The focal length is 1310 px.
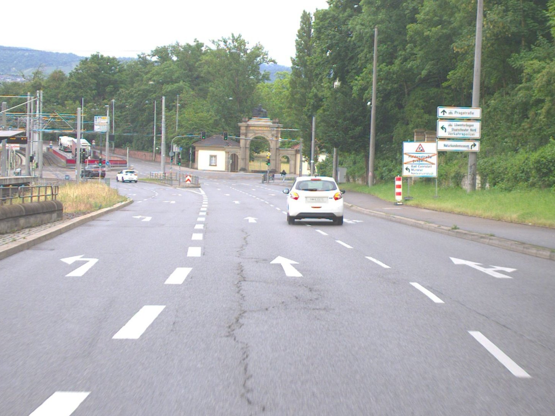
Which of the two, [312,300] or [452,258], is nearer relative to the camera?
[312,300]

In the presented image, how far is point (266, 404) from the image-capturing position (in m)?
8.73

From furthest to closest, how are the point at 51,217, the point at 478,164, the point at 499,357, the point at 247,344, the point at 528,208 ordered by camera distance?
the point at 478,164 → the point at 528,208 → the point at 51,217 → the point at 247,344 → the point at 499,357

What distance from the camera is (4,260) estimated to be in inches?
840

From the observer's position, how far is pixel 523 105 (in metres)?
67.4

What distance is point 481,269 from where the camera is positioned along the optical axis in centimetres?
2011

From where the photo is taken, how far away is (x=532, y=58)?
63.8m

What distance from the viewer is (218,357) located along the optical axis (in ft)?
34.8

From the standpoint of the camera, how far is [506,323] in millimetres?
13332

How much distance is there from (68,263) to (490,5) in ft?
176

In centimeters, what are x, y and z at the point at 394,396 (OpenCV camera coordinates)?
(80, 127, 893)

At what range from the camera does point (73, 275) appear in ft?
60.9

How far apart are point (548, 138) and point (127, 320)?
48.8 metres

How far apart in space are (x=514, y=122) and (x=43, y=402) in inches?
2308

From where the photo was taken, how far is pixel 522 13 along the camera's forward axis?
6520 cm

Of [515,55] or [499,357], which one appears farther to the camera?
[515,55]

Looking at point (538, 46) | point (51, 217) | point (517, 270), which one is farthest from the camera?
point (538, 46)

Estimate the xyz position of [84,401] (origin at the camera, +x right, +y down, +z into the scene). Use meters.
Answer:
(-1.27, 1.26, 8.63)

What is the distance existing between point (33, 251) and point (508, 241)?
34.4ft

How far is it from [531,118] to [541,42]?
7.34 meters

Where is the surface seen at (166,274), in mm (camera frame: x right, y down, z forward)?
(-1567, 939, 18618)

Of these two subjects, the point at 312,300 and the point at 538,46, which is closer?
the point at 312,300

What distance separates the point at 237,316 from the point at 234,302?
136 cm
